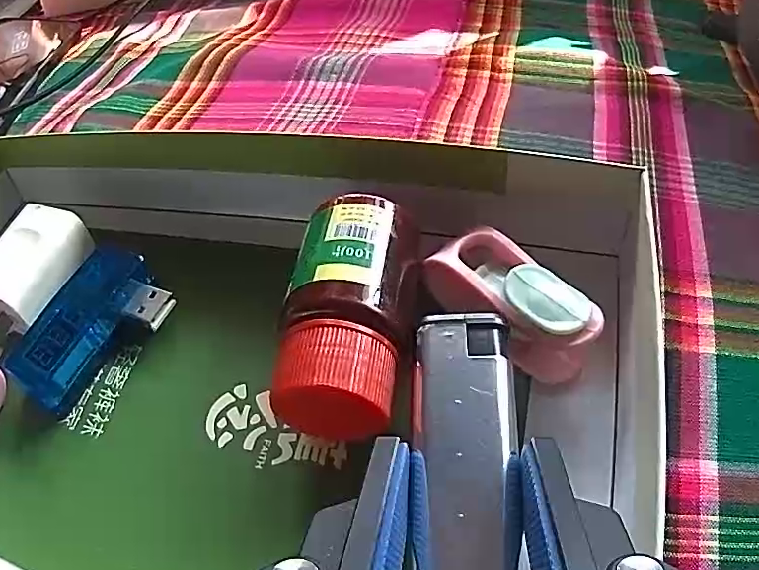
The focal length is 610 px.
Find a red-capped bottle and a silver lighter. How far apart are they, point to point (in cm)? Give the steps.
Red-capped bottle: at (344, 314), depth ≈ 13.3 cm
Silver lighter: at (468, 482), depth ≈ 11.5 cm
Difference in the image plane ≈ 4.2 cm
Depth difference = 13.3 - 11.5 = 1.8 cm
Total distance = √(difference in the image plane² + depth difference²) = √(4.2² + 1.8²) = 4.6 cm
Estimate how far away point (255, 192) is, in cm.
18.0
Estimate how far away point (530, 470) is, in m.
0.108
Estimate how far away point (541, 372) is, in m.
0.150
